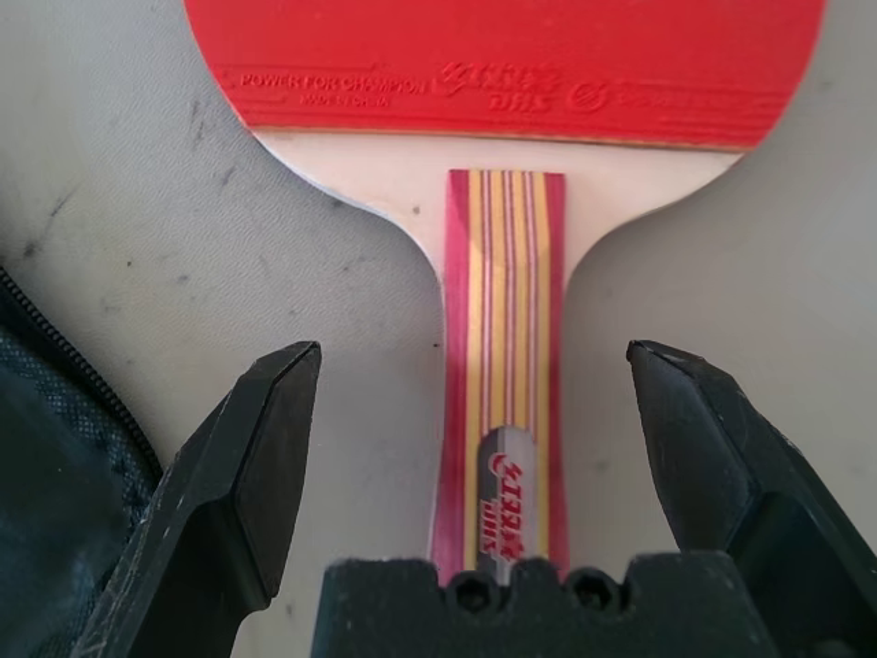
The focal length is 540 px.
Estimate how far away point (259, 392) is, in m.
0.090
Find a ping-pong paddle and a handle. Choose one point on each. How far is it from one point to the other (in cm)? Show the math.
Ping-pong paddle: pixel (662, 88), depth ≈ 11.4 cm
Handle: pixel (500, 506), depth ≈ 10.6 cm
Difference in the image plane ≈ 9.4 cm
Depth difference = 11.4 − 10.6 = 0.8 cm
Straight-line distance = √(difference in the image plane² + depth difference²) = √(9.4² + 0.8²) = 9.4 cm
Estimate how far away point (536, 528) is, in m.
0.107
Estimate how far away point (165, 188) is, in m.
0.135
